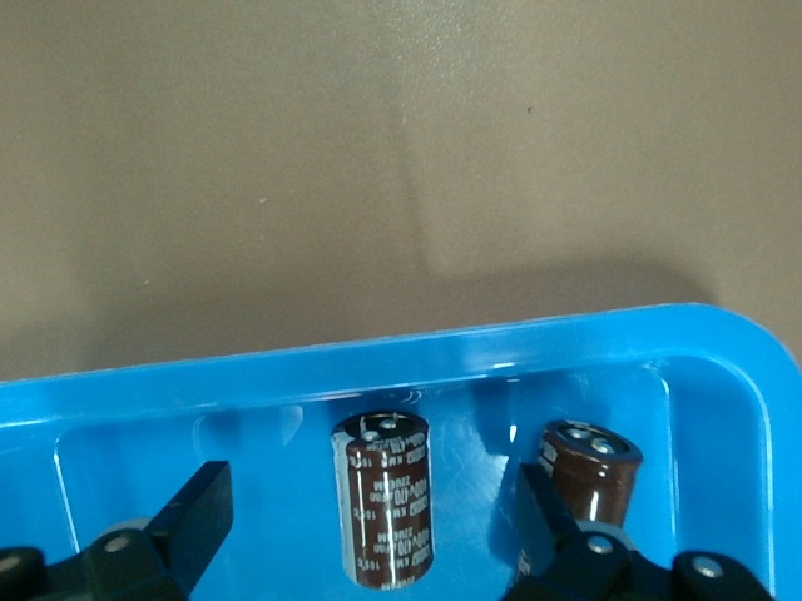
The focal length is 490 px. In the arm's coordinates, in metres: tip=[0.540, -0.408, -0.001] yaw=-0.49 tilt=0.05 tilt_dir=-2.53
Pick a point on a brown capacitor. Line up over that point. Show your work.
Brown capacitor: at (384, 497)
Going straight down, the gripper lands at: (374, 489)
Error right in the image ≈ 0.005 m
Error up in the image ≈ 0.010 m
Image right, in the arm's axes = (cos(yaw), sin(yaw)) = (cos(-0.49), sin(-0.49)) = (0.882, -0.471)
Image up, in the arm's axes = (-sin(yaw), cos(yaw)) = (0.471, 0.882)
Move = error right × image right + error up × image up = 0.005 × (0.882, -0.471) + 0.010 × (0.471, 0.882) = (0.009, 0.006) m
Goal = tip + move = (0.540, -0.408) + (0.009, 0.006) = (0.549, -0.402) m
Length of the move = √(0.009² + 0.006²) = 0.011 m
Lined up before moving (within 0.02 m)? 0.011 < 0.02, so yes
